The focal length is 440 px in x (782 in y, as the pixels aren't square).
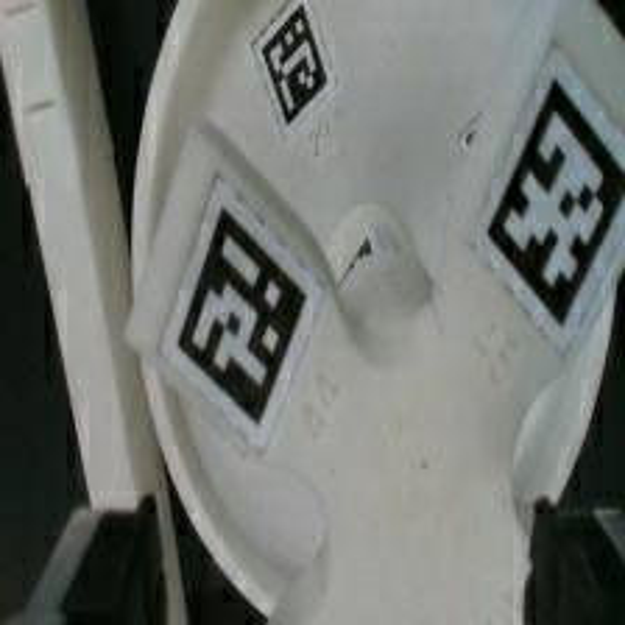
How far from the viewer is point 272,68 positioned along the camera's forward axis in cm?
18.3

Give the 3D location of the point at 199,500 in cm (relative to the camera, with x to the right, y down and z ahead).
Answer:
(-5.4, 5.0, 20.4)

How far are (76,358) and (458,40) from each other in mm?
171

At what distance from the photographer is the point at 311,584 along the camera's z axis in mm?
105

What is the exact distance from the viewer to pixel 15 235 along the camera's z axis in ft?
0.65

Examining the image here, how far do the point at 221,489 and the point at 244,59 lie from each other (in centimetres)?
11.3

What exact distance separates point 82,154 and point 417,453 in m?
0.15

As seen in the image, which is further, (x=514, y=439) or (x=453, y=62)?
(x=453, y=62)

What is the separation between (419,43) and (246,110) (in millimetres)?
73

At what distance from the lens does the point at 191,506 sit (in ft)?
0.67

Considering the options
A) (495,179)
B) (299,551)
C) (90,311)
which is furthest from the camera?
(299,551)

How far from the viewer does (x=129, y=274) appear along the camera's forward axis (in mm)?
194

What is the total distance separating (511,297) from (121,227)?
16.3 cm

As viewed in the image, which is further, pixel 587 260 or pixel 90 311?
pixel 90 311

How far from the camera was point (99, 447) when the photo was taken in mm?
183

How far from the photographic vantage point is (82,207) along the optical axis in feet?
0.56

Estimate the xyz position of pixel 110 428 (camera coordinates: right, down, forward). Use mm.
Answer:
(-85, 28, 182)

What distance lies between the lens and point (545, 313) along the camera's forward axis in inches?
3.45

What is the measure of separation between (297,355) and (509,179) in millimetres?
45

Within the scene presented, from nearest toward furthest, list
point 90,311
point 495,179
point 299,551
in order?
1. point 495,179
2. point 90,311
3. point 299,551

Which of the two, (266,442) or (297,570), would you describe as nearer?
(266,442)

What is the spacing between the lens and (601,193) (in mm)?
84

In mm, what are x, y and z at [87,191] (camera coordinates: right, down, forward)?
(-89, -26, 173)
